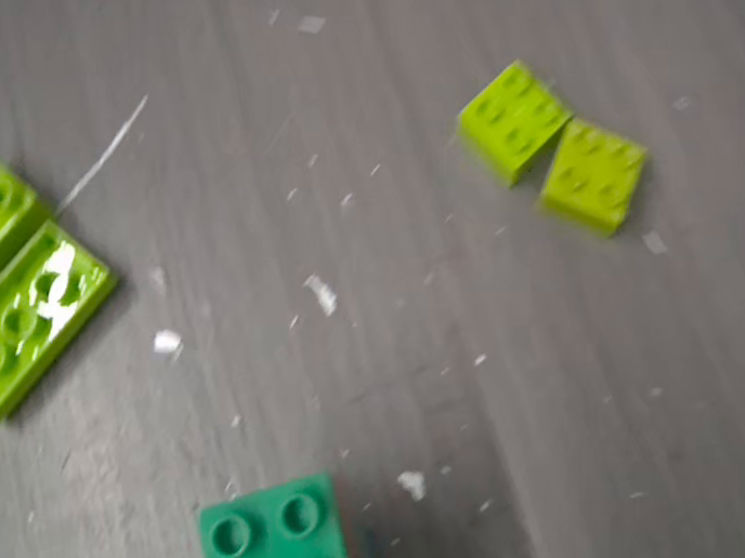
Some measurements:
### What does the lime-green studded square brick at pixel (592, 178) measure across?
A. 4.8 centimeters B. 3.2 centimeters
B

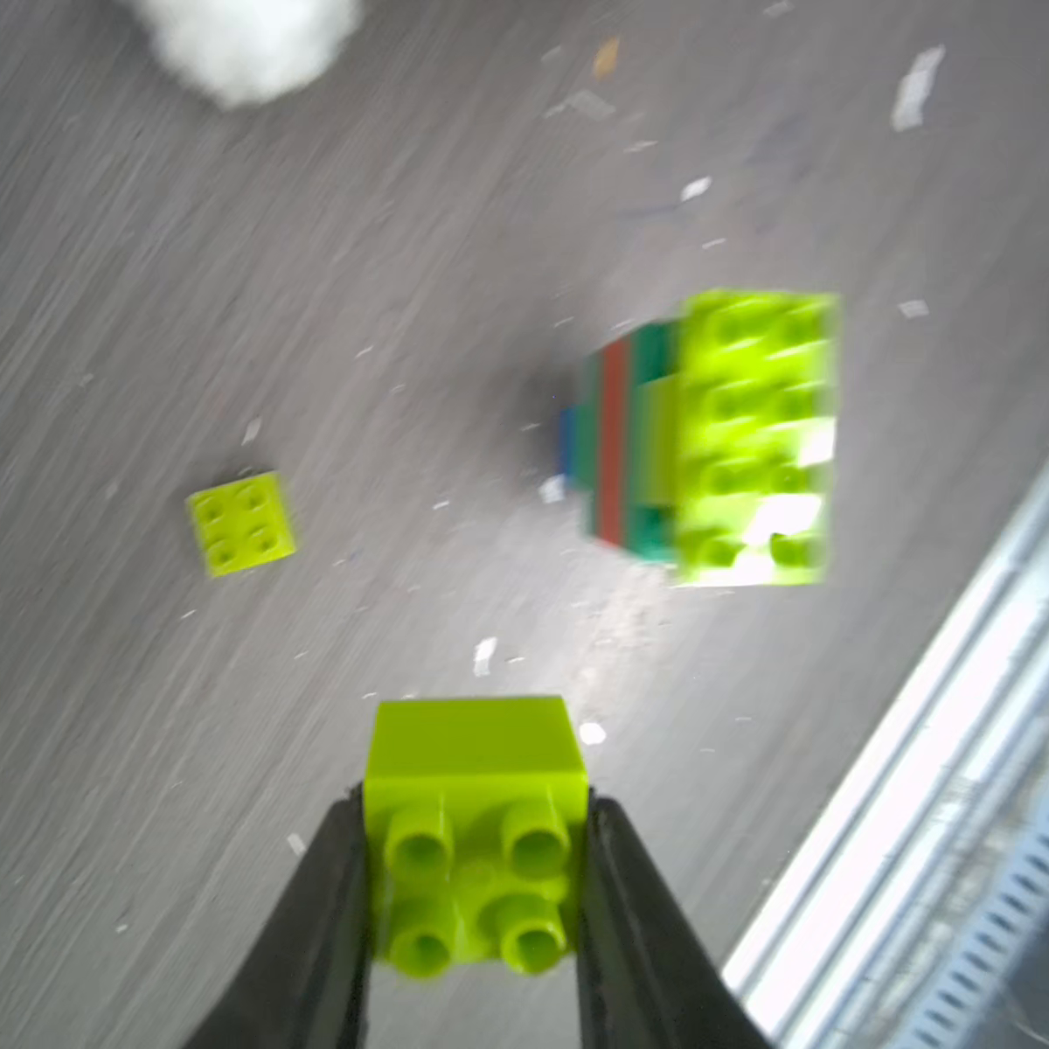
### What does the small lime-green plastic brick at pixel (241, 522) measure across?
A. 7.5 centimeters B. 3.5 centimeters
B

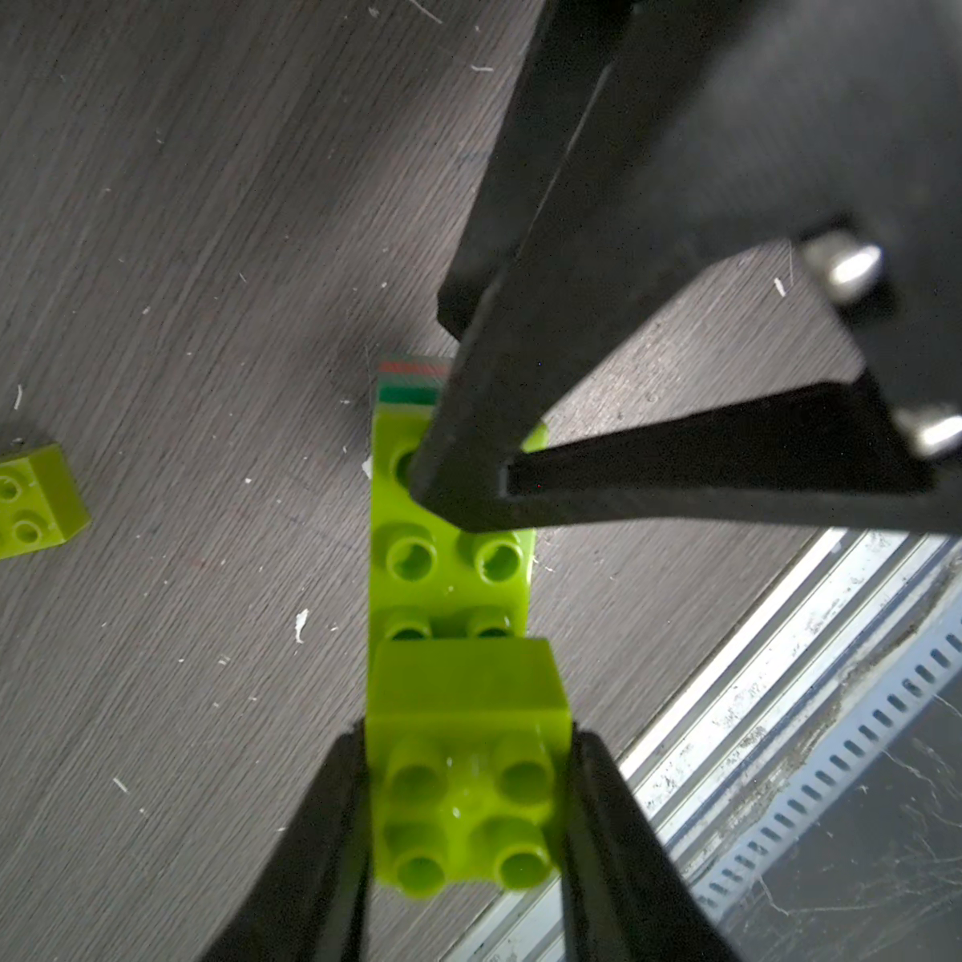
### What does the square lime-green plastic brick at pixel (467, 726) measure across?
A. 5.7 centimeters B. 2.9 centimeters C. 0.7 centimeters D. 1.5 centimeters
B

